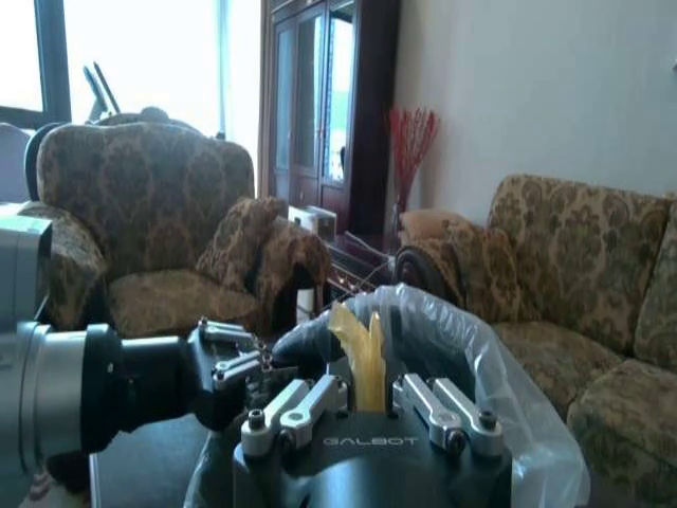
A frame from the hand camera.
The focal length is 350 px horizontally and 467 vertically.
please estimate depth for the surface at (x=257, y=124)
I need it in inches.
about 164.1 inches
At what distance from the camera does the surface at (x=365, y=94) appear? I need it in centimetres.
about 280.3 centimetres
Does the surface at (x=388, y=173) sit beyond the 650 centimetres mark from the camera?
no
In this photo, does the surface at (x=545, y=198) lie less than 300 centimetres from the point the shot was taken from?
yes
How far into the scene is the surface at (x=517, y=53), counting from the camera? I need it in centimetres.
about 213.9 centimetres
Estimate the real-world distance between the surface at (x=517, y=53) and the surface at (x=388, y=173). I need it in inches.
about 48.3 inches
